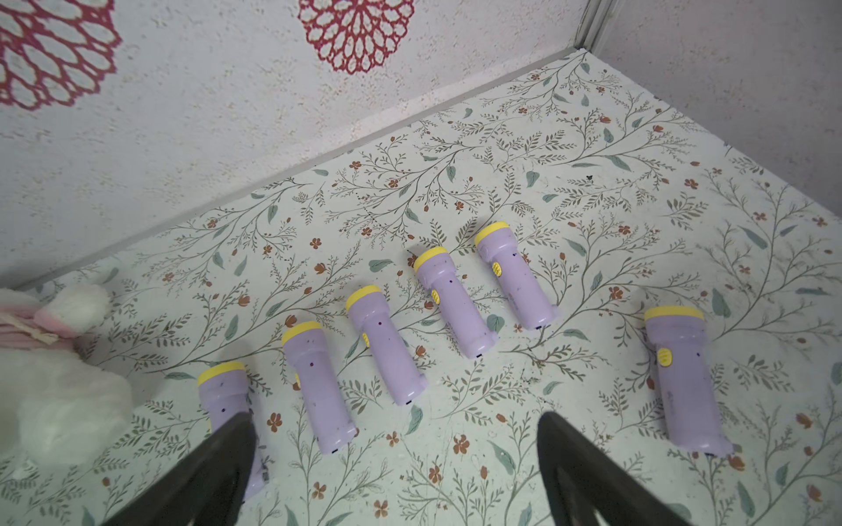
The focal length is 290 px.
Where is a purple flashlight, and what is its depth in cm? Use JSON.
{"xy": [366, 305], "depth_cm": 32.5}
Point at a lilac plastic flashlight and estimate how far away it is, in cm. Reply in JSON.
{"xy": [673, 324], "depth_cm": 28.9}
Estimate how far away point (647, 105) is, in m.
0.475
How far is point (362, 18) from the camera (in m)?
0.396
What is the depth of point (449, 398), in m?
0.312
